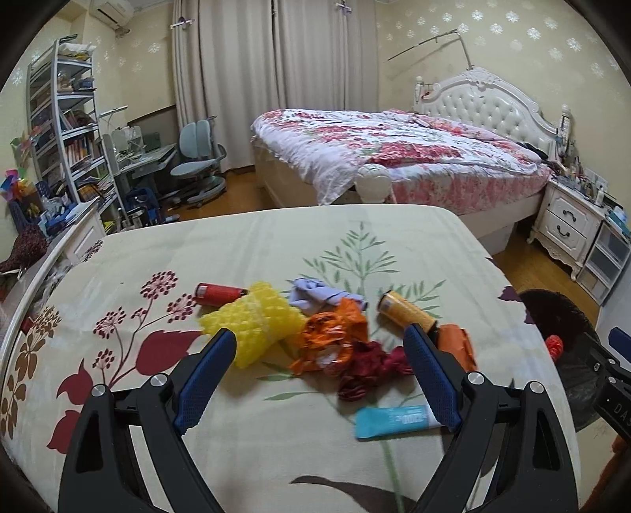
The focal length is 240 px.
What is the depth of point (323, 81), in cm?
229.0
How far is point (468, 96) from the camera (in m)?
1.615
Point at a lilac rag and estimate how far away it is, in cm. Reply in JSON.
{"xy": [315, 296], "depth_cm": 21.2}
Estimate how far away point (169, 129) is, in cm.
202.1
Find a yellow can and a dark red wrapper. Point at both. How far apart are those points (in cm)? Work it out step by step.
Yellow can: at (406, 311), depth: about 18.9 cm
Dark red wrapper: at (366, 369), depth: about 15.0 cm
Difference in the image plane: about 5.1 cm
Depth difference = 18.9 - 15.0 = 3.9 cm
Total distance = sqrt(difference in the image plane^2 + depth difference^2) = sqrt(5.1^2 + 3.9^2) = 6.4 cm
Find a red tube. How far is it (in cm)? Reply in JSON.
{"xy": [219, 294], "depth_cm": 21.4}
